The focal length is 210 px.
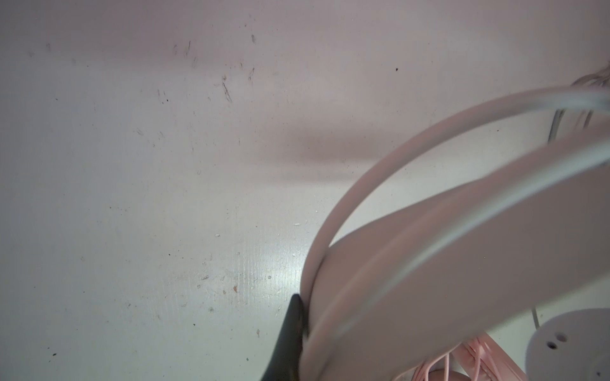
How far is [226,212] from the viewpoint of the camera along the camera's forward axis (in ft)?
0.740

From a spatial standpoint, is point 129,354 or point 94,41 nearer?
point 94,41

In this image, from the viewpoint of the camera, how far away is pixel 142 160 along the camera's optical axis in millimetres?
202

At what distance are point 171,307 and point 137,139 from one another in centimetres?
16.9

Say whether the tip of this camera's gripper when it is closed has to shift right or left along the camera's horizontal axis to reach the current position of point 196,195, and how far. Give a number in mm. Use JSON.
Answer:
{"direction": "left", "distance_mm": 111}

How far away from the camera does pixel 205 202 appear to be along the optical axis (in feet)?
0.721

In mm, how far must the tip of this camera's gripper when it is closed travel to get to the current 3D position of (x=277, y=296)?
180

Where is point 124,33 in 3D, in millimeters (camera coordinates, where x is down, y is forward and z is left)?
(-123, 182, 155)

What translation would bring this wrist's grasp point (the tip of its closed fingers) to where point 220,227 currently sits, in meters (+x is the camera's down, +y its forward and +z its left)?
(-0.010, 0.133, 0.090)

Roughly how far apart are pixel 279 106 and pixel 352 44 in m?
0.097

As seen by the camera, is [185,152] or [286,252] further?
[286,252]

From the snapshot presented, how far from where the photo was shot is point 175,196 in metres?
0.213

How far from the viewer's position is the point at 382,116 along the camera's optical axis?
0.787 feet

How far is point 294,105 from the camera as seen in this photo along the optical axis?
220 millimetres

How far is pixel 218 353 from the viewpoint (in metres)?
0.254

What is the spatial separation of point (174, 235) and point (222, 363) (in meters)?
0.161

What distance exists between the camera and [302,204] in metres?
0.240

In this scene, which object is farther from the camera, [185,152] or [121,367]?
[121,367]

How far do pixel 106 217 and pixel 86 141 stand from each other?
0.067 meters

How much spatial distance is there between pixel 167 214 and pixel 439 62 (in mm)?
331

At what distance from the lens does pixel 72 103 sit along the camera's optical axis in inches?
7.24

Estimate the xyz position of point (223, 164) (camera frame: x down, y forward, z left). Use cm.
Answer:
(-2.1, 21.6, 8.4)

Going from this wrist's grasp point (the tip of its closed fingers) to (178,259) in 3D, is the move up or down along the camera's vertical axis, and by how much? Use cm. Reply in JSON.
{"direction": "down", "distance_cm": 2.1}

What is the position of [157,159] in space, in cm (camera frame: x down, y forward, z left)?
(-2.5, 20.4, 14.2)

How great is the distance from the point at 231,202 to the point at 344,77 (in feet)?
0.558
